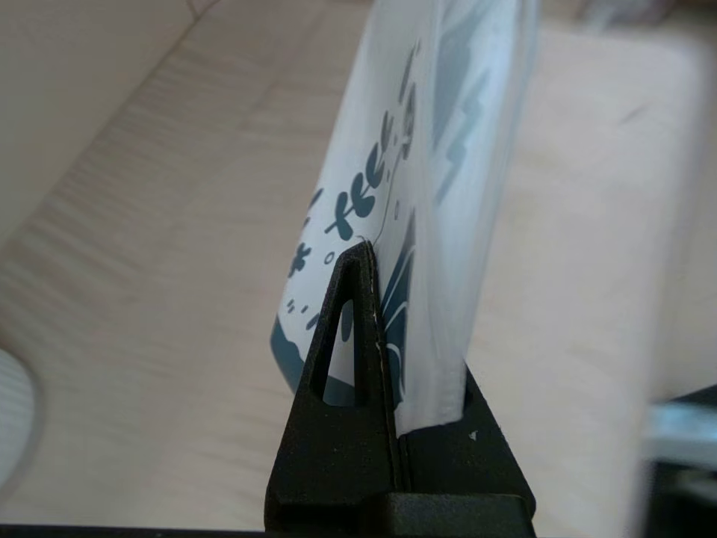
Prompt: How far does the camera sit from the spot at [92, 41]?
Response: 12.5 inches

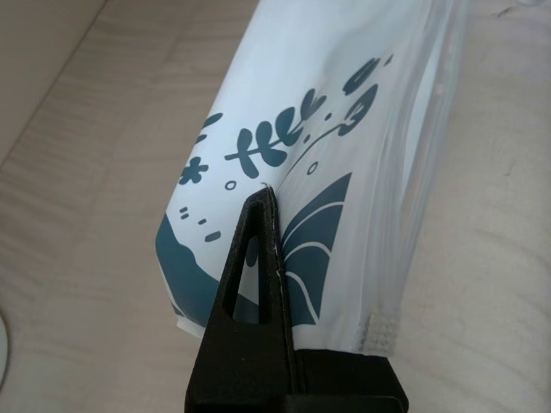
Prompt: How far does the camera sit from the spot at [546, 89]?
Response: 9.3 inches

